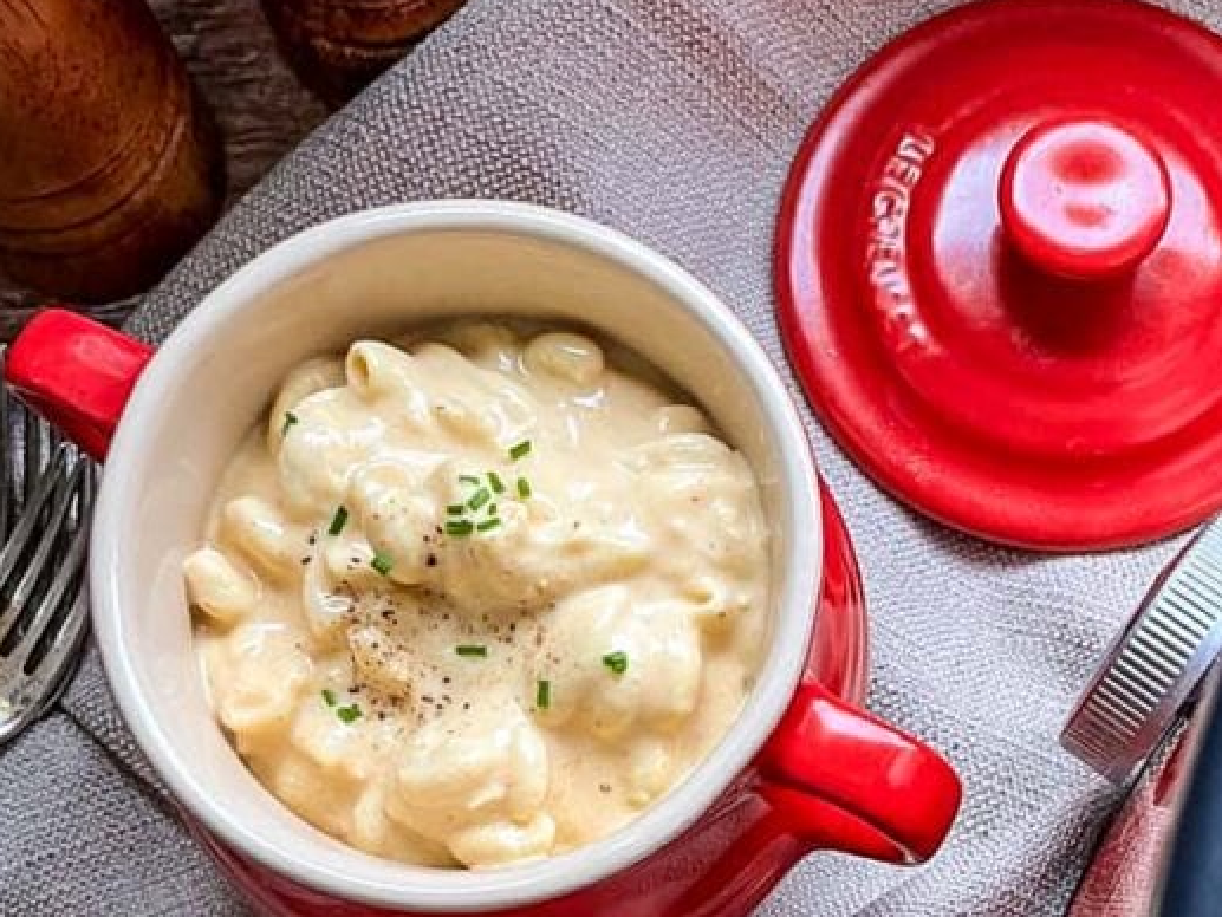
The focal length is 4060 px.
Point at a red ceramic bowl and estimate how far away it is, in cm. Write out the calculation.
Location: (551, 896)
Edges: (50, 310), (778, 875)
Size in pixels = √((778 - 50)² + (875 - 310)²) = 922 px
Real size ≈ 13.5 cm
Depth = focal length · real size / size in pixels = 4060 · 13.5 / 922 = 59.4 cm
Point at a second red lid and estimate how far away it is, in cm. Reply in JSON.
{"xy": [1062, 270], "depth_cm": 61.8}
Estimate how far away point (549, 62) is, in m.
0.642
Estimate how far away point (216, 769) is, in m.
0.599
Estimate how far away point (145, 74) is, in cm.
64.0
